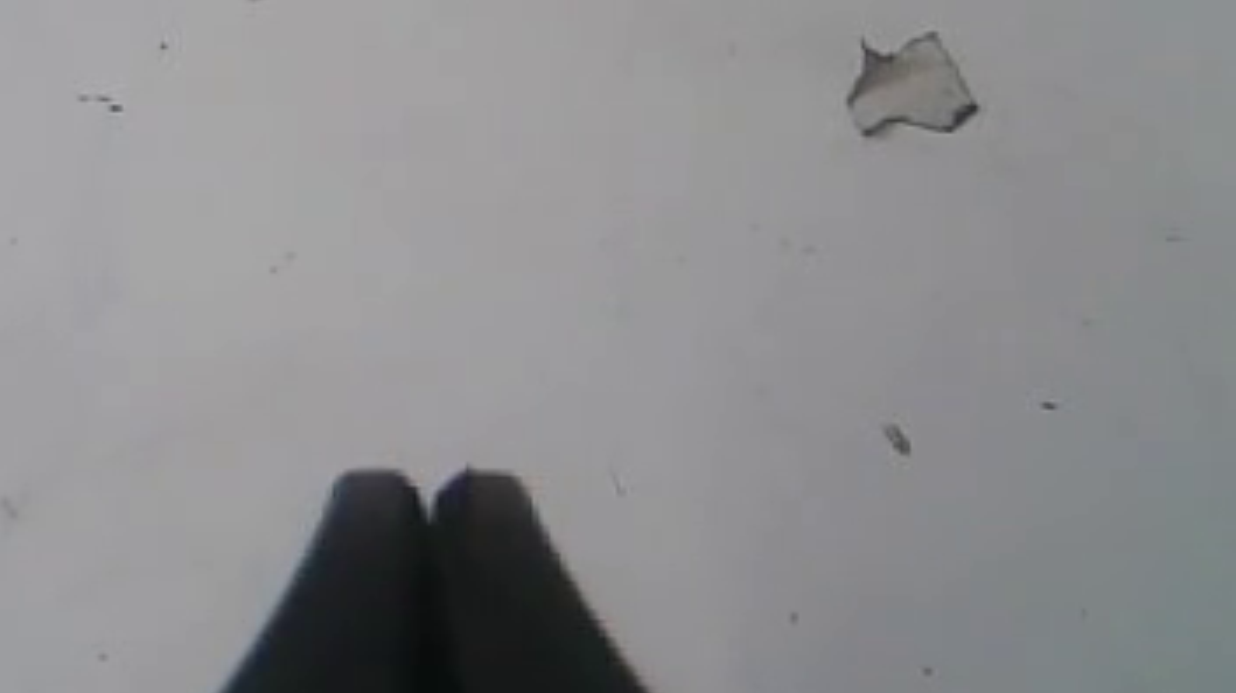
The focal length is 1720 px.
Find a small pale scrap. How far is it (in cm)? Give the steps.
Pixel: (912, 85)
Edge pixels: (855, 86), (963, 81)
Apparent size = √((963 − 855)² + (86 − 81)²) = 108 px
Actual size ≈ 1.8 cm
Depth = focal length × actual size / apparent size = 1720 × 1.8 / 108 = 28.7 cm
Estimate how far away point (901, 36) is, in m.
0.302
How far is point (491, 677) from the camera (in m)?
0.088
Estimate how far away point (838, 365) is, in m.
0.260
